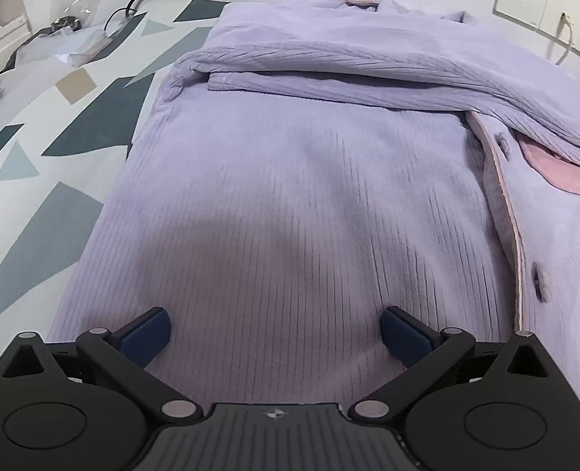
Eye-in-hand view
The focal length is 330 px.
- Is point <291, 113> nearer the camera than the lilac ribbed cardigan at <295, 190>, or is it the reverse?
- The lilac ribbed cardigan at <295, 190>
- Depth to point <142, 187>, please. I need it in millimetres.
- 191 mm
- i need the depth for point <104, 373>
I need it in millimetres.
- 70 mm
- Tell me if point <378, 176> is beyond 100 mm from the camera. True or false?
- True
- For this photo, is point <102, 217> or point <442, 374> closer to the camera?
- Point <442, 374>
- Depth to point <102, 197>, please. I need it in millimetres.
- 203 mm
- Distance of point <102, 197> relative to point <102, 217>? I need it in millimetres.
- 38 mm
